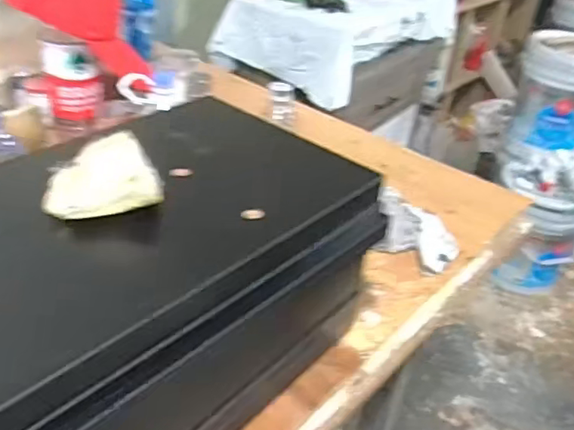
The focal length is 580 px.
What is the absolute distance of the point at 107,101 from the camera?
929mm

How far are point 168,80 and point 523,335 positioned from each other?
5.110 feet

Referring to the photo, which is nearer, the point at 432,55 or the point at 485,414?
the point at 485,414

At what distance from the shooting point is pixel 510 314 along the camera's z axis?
1924 millimetres

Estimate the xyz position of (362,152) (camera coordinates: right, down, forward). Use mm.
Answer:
(133, -110, 1019)

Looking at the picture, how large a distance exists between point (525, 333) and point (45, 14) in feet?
5.53

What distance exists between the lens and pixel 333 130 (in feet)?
3.44

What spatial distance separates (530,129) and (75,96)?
1.88 meters

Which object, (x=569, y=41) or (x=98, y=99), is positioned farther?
(x=569, y=41)

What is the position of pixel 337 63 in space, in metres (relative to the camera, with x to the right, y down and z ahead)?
(0.137, -0.413, 1.573)

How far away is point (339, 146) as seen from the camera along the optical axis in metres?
1.03

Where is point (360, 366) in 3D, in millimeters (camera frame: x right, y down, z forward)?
(77, 159, 604)

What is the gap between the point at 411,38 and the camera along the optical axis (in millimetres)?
1993

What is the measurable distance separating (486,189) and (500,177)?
47.15 inches

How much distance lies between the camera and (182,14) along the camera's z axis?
1.86m

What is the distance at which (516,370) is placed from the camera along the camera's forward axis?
1.75 m

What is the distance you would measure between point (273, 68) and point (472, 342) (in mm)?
1056

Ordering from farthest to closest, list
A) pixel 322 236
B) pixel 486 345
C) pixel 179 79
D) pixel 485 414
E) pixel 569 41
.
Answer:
pixel 569 41 → pixel 486 345 → pixel 485 414 → pixel 179 79 → pixel 322 236

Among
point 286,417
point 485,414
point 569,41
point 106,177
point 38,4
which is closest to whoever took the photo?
point 106,177

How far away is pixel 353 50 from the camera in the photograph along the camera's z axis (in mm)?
1639

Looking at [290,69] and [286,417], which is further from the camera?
[290,69]

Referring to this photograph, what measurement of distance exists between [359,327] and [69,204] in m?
0.37

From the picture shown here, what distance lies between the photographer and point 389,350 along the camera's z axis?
2.087 ft
